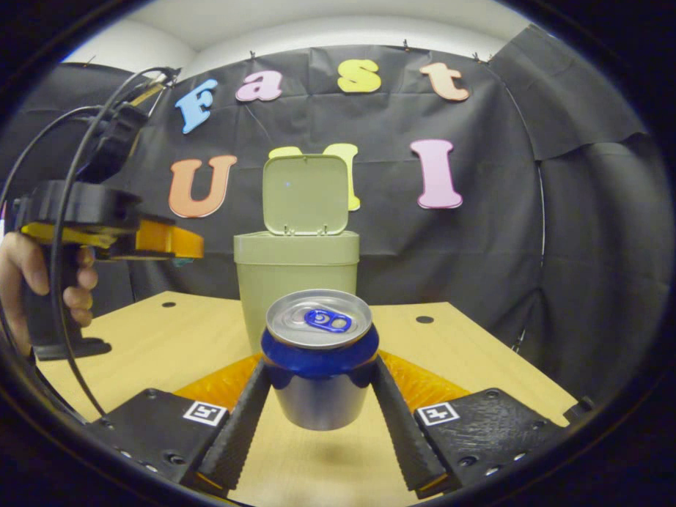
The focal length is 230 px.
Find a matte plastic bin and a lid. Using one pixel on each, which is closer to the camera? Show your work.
Matte plastic bin: pixel (297, 256), depth ≈ 34.6 cm
Lid: pixel (303, 178), depth ≈ 50.1 cm
Comparison: 34.6 < 50.1
Closer to the camera: matte plastic bin
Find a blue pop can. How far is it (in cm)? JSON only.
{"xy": [320, 341], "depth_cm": 9.9}
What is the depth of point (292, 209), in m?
0.518
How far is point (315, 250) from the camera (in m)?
0.344
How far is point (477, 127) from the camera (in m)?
0.650
